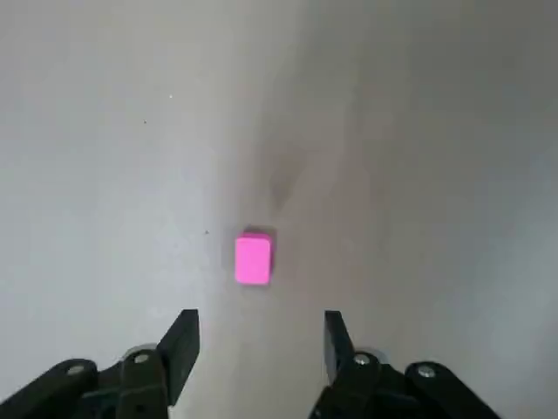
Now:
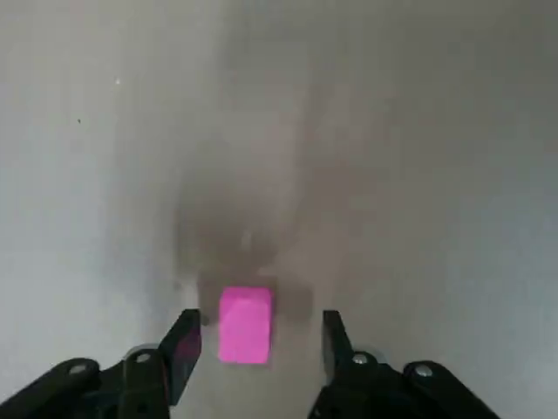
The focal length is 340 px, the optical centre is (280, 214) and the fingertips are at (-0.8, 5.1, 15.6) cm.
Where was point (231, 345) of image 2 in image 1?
[242, 271]
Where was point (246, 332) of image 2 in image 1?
[253, 263]
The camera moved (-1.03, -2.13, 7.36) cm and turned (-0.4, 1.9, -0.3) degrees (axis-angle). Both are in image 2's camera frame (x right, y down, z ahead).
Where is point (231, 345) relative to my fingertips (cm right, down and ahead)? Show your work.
Match in image 1: (242, 271)
Lens distortion: small
Corrected for the turn = (242, 271) rotated by (0.4, -1.9, 0.3) degrees = (230, 269)
Shift in y = 269 - 345 = -76 px
Pixels from centre = 269 - 214 = 55 px
Depth = (focal length * move down - pixels from centre * move ahead) / shift = (340 * (-2.13) - 55 * 7.36) / (-76) = (-724.2 - 404.8) / (-76) = -1129 / (-76) = 14.9 cm
Right of the camera = (x - centre x) * depth / focal length = (231 - 280) * 14.9 / 340 = -2.1 cm
Down from the camera = (y - centre y) * depth / focal length = (345 - 214) * 14.9 / 340 = 5.7 cm
Offset = (right, down, depth) - fingertips = (-2.1, 5.7, 14.9) - (-0.8, 5.1, 15.6) = (-1.3, 0.6, -0.7) cm
Would closing now pinch that exact spot? yes
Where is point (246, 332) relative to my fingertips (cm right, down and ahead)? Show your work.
Match in image 1: (253, 263)
Lens distortion: small
Corrected for the turn = (253, 263) rotated by (0.4, -1.9, 0.3) degrees = (241, 261)
Shift in y = 261 - 332 = -71 px
Pixels from centre = 261 - 214 = 47 px
Depth = (focal length * move down - pixels from centre * move ahead) / shift = (340 * (-2.13) - 47 * 7.36) / (-71) = (-724.2 - 345.92) / (-71) = -1070.12 / (-71) = 15.1 cm
Right of the camera = (x - centre x) * depth / focal length = (246 - 280) * 15.1 / 340 = -1.5 cm
Down from the camera = (y - centre y) * depth / focal length = (332 - 214) * 15.1 / 340 = 5.2 cm
Offset = (right, down, depth) - fingertips = (-1.5, 5.2, 15.1) - (-0.8, 5.1, 15.6) = (-0.7, 0.1, -0.5) cm
Would closing now pinch that exact spot? yes
